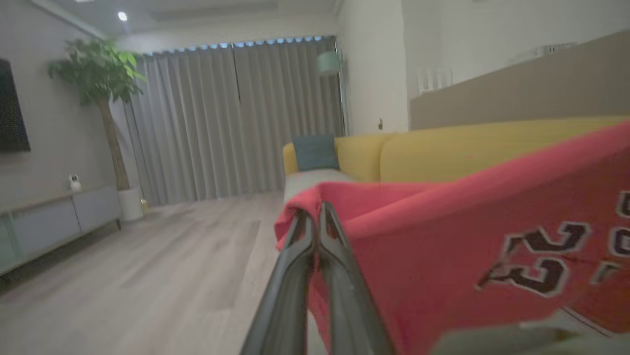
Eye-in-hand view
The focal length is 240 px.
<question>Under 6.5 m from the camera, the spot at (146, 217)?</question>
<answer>yes</answer>
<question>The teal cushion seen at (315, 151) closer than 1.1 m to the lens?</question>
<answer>no</answer>
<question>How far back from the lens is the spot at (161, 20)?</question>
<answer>approx. 2.91 m</answer>
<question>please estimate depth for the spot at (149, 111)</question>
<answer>approx. 3.24 m</answer>
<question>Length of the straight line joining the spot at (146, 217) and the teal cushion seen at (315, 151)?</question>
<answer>approx. 2.18 m</answer>
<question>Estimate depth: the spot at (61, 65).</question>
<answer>approx. 2.16 m</answer>
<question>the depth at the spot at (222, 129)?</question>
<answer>approx. 3.39 m</answer>
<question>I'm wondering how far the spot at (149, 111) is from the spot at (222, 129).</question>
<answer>approx. 1.00 m</answer>
